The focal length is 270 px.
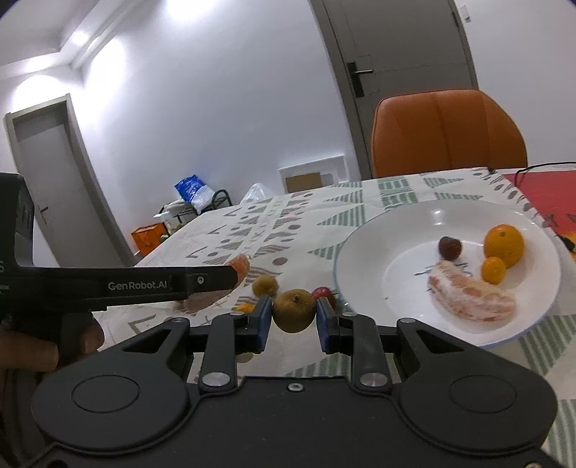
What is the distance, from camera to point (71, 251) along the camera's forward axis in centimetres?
186.9

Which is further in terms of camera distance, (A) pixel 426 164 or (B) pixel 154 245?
(B) pixel 154 245

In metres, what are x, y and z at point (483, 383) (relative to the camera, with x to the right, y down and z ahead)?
(0.046, 0.035, 0.046)

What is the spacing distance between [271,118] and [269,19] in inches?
27.89

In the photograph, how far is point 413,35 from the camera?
1144 mm

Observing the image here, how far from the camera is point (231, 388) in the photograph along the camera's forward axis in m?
0.053

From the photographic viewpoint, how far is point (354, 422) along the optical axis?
4.3 centimetres

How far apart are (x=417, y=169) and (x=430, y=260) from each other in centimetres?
49.0

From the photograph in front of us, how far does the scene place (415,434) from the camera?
0.122ft

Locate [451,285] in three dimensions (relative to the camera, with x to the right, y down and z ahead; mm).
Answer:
(122, 38, 184)

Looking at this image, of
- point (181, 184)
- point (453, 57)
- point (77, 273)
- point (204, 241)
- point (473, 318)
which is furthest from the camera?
point (181, 184)

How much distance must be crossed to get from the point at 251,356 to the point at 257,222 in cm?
30.0

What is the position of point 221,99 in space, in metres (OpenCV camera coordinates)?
(-0.518, -0.965, 1.649)

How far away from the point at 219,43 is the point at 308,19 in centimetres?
62.9

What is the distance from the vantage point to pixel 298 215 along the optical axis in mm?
447

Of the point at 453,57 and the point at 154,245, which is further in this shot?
the point at 154,245

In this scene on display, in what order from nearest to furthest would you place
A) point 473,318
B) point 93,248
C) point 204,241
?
point 473,318 → point 204,241 → point 93,248

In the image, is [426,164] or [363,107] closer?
[426,164]

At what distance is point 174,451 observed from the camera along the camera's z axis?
33 millimetres

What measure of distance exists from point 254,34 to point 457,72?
1296 mm

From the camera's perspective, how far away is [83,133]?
1.953 metres

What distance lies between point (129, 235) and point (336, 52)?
8.498 feet

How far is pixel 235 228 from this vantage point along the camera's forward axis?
0.491 m
